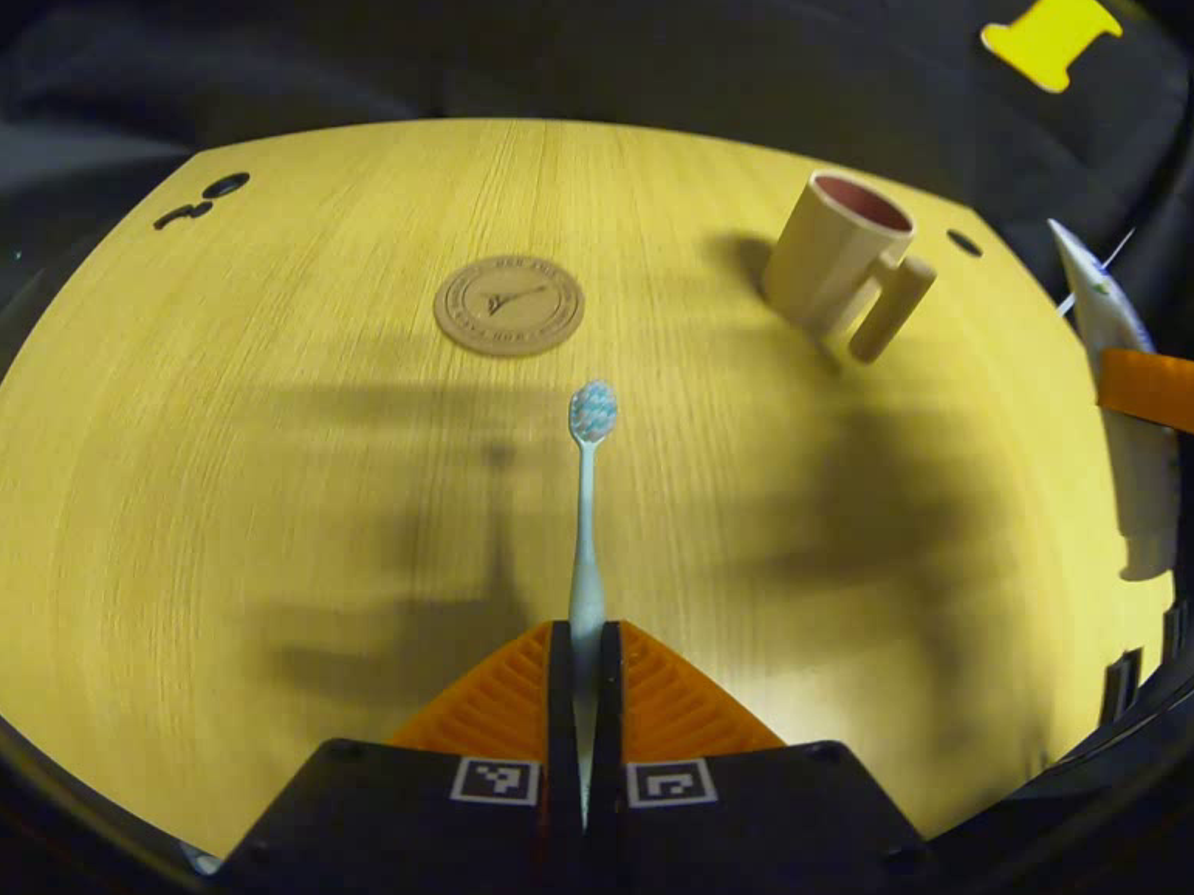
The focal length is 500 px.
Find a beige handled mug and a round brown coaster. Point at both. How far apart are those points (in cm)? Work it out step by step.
Beige handled mug: at (841, 262), depth ≈ 25.4 cm
Round brown coaster: at (508, 305), depth ≈ 28.6 cm
Gap in the image plane ≈ 19.9 cm
Depth gap = 28.6 - 25.4 = 3.2 cm
Straight-line distance = √(gap in the image plane² + depth gap²) = √(19.9² + 3.2²) = 20.2 cm
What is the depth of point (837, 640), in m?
0.189
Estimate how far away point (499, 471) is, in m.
0.225
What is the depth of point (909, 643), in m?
0.188
